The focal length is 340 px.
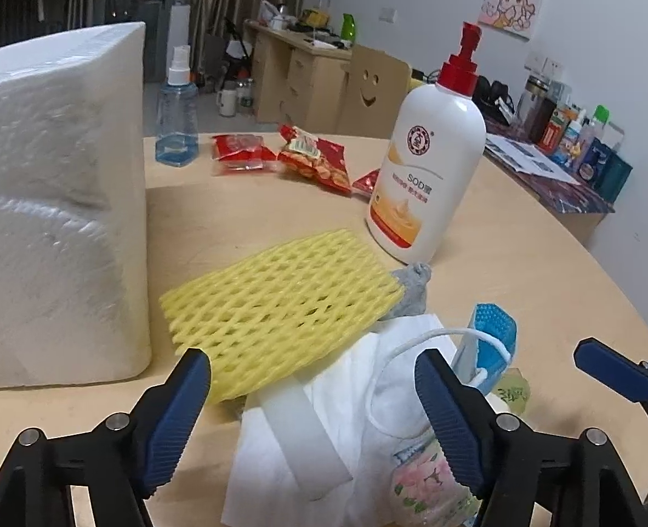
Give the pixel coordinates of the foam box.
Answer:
[8, 233]

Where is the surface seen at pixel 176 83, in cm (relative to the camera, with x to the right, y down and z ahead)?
(-14.3, -17.7, 27.5)

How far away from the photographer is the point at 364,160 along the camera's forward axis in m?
0.428

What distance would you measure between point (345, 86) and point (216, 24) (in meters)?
2.363

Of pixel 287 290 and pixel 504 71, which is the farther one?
pixel 504 71

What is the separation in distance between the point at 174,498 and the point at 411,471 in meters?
0.114

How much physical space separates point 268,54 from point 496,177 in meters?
2.069

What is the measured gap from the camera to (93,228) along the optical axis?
93 millimetres

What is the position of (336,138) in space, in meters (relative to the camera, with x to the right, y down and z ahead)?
(0.019, -0.182, 0.468)

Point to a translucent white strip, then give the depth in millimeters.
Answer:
(304, 436), 146 millimeters

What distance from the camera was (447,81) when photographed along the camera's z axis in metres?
0.199

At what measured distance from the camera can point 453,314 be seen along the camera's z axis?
255 millimetres

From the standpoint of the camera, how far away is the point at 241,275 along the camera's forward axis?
6.49 inches

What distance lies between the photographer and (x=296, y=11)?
2672 mm

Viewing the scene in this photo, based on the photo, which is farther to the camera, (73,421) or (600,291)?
(600,291)

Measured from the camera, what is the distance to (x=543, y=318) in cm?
27.8

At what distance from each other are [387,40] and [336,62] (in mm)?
594

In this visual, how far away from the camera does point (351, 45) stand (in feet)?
5.568

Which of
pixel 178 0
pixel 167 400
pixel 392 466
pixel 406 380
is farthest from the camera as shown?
pixel 178 0
